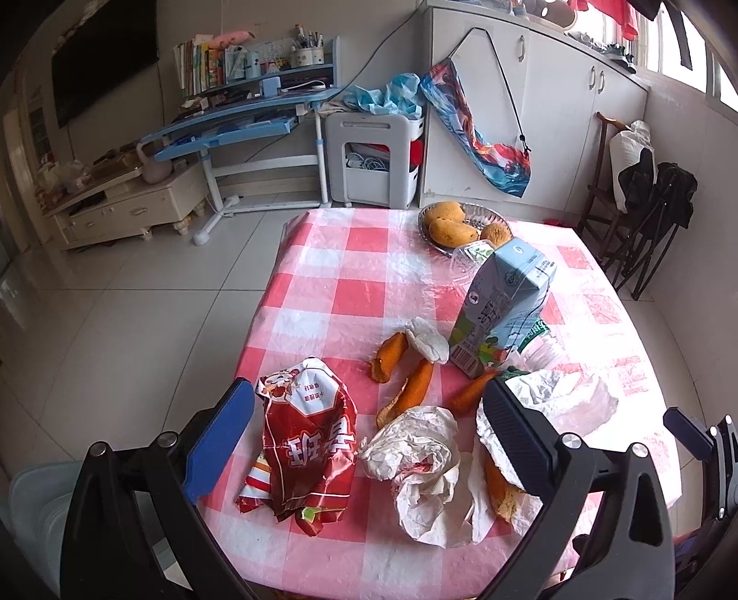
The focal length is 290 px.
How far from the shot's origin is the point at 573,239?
0.400 metres

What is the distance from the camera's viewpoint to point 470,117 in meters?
0.875

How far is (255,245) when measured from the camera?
1.111 meters

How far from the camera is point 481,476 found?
0.165m

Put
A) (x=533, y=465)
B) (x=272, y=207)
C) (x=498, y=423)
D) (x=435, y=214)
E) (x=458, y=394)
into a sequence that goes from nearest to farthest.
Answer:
1. (x=533, y=465)
2. (x=498, y=423)
3. (x=458, y=394)
4. (x=435, y=214)
5. (x=272, y=207)

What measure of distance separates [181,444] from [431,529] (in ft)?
0.537

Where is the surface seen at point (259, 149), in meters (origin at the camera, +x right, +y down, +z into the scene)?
(-0.552, -0.763, 1.222)

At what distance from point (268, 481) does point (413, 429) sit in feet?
0.378

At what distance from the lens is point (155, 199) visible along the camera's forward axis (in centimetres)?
102.0

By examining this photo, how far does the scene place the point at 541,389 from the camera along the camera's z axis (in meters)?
0.190

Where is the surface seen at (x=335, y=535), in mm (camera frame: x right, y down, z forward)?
(-23, 168, 150)

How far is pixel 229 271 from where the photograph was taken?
3.309 ft

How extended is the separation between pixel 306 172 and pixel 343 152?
1.191ft

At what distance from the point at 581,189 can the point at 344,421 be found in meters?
1.554

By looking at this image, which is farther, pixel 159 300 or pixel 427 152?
pixel 427 152

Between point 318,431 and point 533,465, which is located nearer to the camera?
point 533,465

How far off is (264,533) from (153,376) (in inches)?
31.46

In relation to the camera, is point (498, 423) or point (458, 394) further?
point (458, 394)

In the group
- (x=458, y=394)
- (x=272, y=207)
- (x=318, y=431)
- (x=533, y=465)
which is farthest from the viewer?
(x=272, y=207)

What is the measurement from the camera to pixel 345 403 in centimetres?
19.1

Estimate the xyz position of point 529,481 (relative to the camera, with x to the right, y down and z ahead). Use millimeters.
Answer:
(49, 56, 64)

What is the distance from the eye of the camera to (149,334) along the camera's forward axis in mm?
787

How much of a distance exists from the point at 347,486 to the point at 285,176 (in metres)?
1.498
